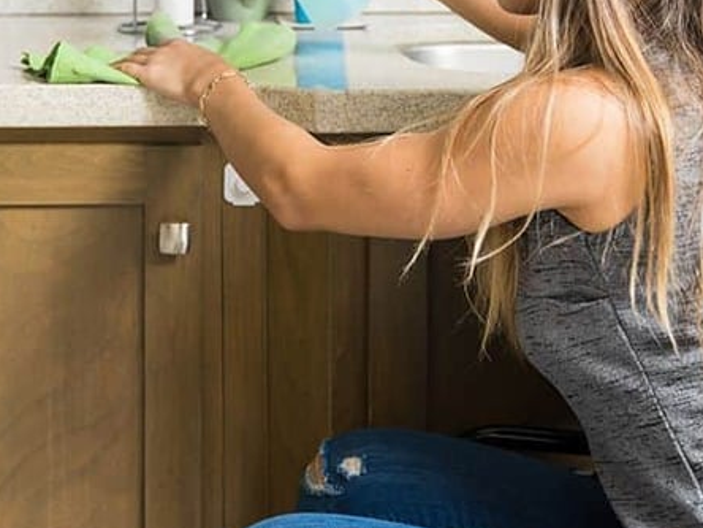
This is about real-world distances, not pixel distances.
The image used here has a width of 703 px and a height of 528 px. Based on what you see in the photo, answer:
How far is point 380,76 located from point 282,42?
119 mm

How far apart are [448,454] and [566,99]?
1.36 ft

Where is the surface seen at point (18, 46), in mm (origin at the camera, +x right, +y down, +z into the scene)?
(-356, -232, 2444)

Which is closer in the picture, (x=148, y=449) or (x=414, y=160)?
(x=414, y=160)

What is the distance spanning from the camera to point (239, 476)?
2229 mm

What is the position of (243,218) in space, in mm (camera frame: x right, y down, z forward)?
(-103, -44, 2173)

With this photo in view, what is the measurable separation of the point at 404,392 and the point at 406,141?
49cm

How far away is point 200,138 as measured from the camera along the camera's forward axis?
2.15 m

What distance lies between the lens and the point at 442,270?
2.18 metres

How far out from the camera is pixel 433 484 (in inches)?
76.1

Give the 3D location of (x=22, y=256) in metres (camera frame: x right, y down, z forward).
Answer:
(-0.31, -0.01, 2.19)

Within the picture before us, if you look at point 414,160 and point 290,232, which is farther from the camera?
point 290,232

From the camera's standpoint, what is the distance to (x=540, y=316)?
5.84 feet

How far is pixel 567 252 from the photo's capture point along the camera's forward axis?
174 centimetres

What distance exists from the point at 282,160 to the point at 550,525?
38 centimetres

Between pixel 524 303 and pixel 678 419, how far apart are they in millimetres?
159

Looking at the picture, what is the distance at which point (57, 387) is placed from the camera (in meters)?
2.21

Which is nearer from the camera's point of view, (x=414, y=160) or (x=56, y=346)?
(x=414, y=160)

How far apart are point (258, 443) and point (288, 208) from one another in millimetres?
440

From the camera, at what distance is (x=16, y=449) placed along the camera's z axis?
2221 mm

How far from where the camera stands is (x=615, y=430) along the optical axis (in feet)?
5.77
